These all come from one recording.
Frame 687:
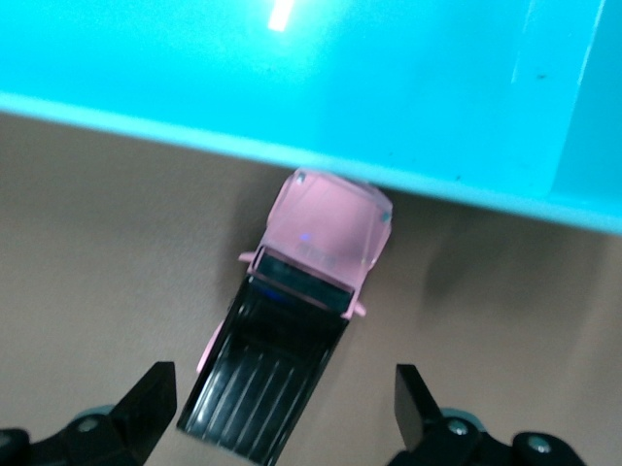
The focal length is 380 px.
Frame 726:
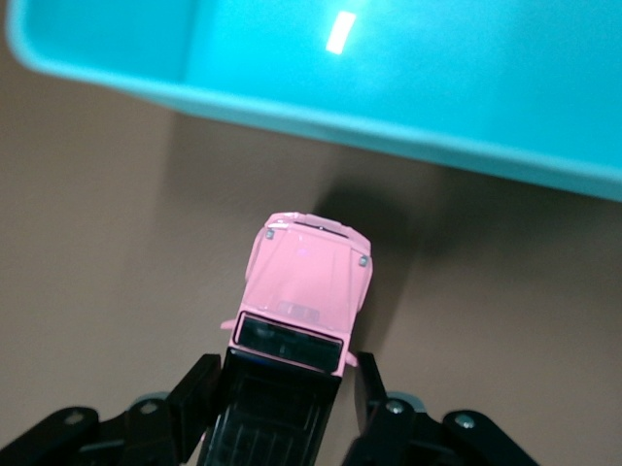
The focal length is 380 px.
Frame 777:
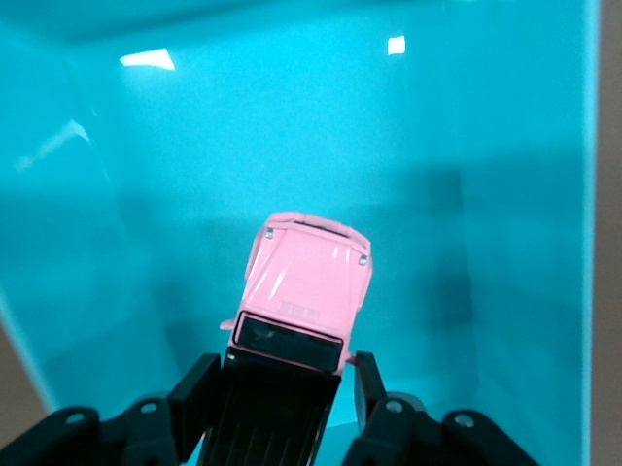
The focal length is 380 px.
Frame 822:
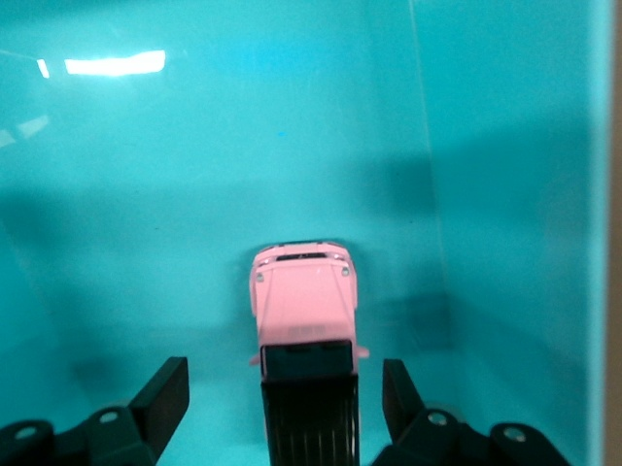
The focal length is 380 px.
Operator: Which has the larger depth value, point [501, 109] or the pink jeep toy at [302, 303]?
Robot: pink jeep toy at [302, 303]
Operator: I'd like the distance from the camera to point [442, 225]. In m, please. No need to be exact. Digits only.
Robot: 0.20
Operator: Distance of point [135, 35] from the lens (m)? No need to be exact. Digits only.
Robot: 0.17
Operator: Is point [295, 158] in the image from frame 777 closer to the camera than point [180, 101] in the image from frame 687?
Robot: no
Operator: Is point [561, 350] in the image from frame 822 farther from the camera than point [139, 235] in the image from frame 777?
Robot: no
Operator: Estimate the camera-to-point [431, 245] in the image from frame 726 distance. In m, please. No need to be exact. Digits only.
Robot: 0.22
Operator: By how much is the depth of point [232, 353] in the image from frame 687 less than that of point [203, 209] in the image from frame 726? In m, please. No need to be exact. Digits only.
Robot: 0.08
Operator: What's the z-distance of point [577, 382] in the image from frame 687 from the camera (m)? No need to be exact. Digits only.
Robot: 0.20
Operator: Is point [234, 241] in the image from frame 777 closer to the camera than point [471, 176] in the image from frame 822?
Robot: no
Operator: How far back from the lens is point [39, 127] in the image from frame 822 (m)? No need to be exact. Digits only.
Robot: 0.18
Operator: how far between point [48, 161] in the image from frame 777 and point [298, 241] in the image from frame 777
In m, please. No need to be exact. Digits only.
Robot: 0.14
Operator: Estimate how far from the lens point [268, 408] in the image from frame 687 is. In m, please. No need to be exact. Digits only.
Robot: 0.15
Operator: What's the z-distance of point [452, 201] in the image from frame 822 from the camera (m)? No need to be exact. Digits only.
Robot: 0.18
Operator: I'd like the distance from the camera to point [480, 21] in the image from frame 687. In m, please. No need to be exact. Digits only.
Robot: 0.17
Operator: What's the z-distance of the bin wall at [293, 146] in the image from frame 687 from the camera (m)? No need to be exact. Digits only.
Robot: 0.18
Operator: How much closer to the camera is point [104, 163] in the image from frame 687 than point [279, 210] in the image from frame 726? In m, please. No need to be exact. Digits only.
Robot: 0.04
